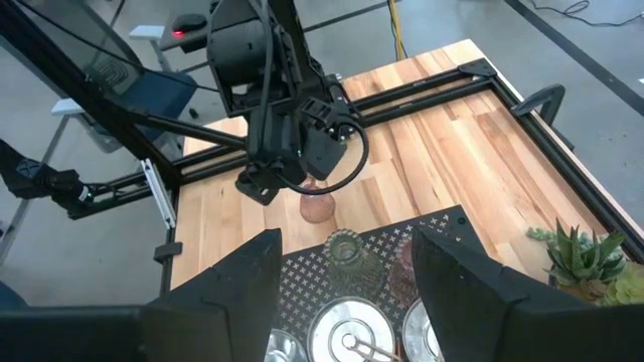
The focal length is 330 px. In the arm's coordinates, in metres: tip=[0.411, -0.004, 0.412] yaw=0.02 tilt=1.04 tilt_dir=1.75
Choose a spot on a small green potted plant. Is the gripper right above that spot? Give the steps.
Small green potted plant: at (589, 262)
Where the gripper would land: (395, 351)
Offset right in the picture ≈ 0.226 m
Offset up in the picture ≈ 0.101 m
Picture right, in the arm's axes = (cos(yaw), sin(yaw)) = (cos(0.02), sin(0.02)) = (1.000, 0.020)
Picture up, in the arm's axes = (-sin(yaw), cos(yaw)) = (-0.020, 1.000)
Move = offset right × picture right + offset up × picture up = 0.226 × (1.000, 0.020) + 0.101 × (-0.020, 1.000) = (0.224, 0.106) m
Target = tip + move = (0.411, -0.004) + (0.224, 0.106) = (0.635, 0.102) m
Distance to move = √(0.224² + 0.106²) = 0.248 m
Lined up (within 0.02 m)? 0.248 ≥ 0.02, so no
